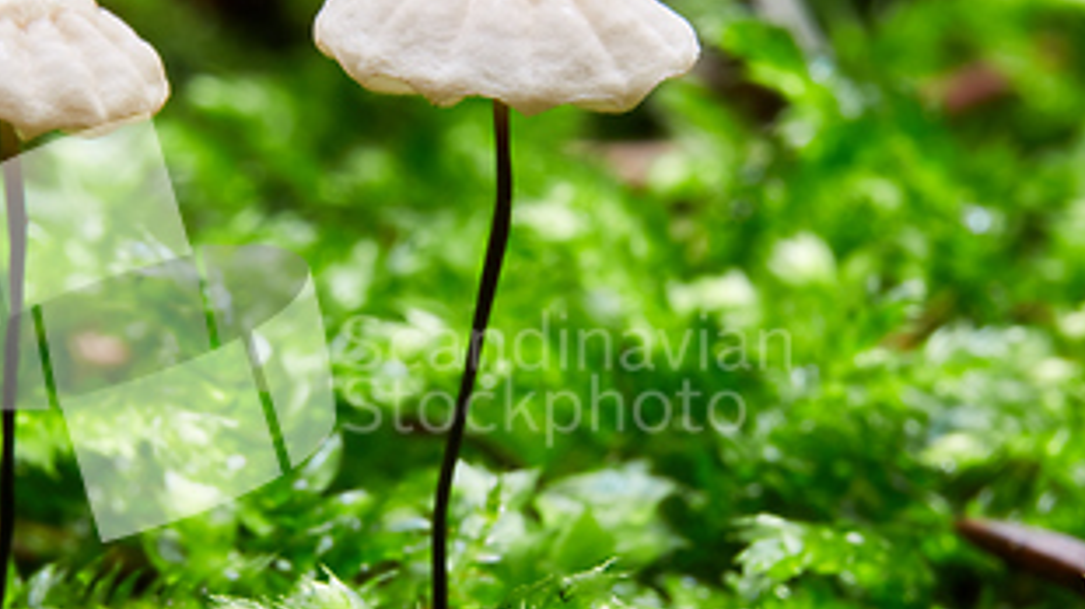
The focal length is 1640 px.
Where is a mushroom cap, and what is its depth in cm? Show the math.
Location: (505, 26)
Endpoints: (320, 12), (694, 40)
Span in the image = sqrt((694 - 320)^2 + (40 - 12)^2) = 375 px
Actual span: about 1.3 cm
Depth = focal length * actual span / span in the image = 1640 * 1.3 / 375 = 5.7 cm
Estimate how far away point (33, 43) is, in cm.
5.7
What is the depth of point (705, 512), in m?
0.085
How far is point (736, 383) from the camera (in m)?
0.092
